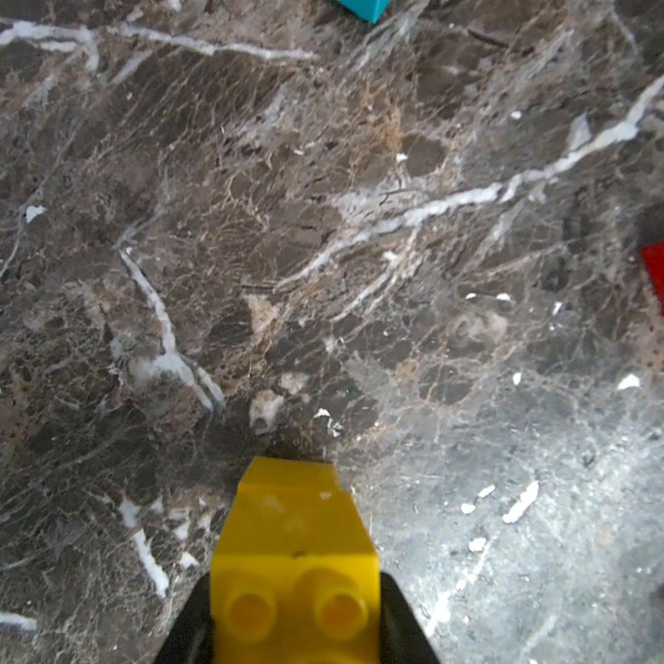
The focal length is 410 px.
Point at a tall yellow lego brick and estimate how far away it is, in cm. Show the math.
Pixel: (294, 564)
Endpoints: (210, 598), (379, 596)
Apparent size = √((379 − 210)² + (598 − 596)²) = 169 px
Actual size ≈ 3.0 cm
Depth = focal length × actual size ÷ apparent size = 410 × 3.0 ÷ 169 = 7.3 cm
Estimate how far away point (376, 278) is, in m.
0.162
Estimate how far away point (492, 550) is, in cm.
15.6
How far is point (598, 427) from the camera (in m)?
0.155
